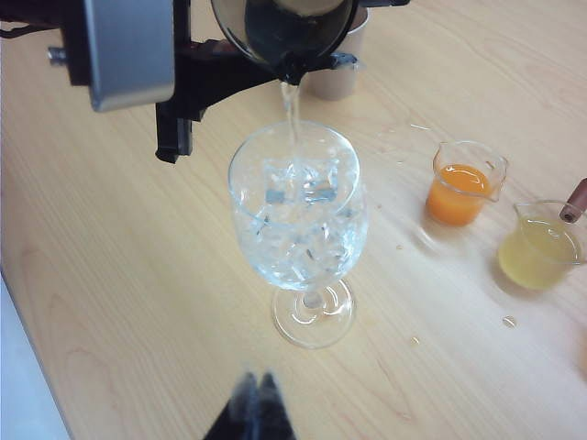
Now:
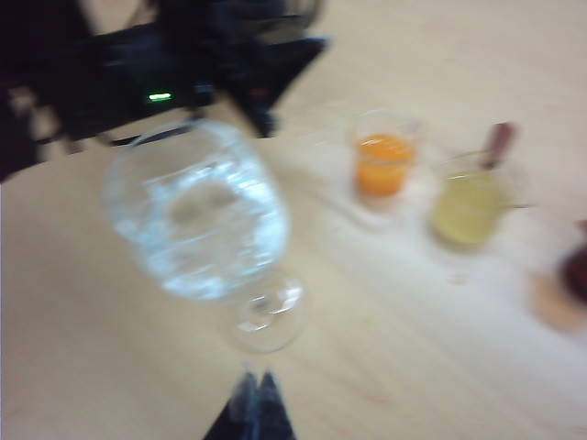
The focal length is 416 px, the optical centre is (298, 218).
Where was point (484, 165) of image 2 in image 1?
[563, 216]
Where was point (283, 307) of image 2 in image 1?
[335, 310]
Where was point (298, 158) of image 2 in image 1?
[376, 171]
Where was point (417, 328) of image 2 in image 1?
[460, 359]
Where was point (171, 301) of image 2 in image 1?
[235, 277]
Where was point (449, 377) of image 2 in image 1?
[482, 413]
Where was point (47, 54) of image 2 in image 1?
moved
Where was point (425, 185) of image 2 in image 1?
[497, 223]
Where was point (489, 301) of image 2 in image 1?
[539, 350]
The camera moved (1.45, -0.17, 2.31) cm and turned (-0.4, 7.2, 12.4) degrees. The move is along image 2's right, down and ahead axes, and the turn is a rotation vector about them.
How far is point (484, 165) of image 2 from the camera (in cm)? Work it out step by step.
In image 1: (563, 216)
Lens distortion: small
With the camera's turn undone = (563, 216) rotated by (0.4, -7.2, -12.4) degrees = (489, 166)
Parallax in x = 489 - 484 = 5 px, too small to triangulate
Estimated depth ≈ 35.7 cm
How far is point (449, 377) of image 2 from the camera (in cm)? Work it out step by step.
In image 1: (482, 413)
Lens distortion: small
With the camera's turn undone = (482, 413) rotated by (0.4, -7.2, -12.4) degrees = (457, 364)
Parallax in y = 364 - 377 = -13 px
Pixels from centre = 364 - 218 = 146 px
Depth = (focal length · move down - pixels from centre · move ahead) / parallax = (416 · (-0.17) - 146 · 2.31) / (-13) = (-70.72 - 337.26) / (-13) = -407.98 / (-13) = 31.4 cm
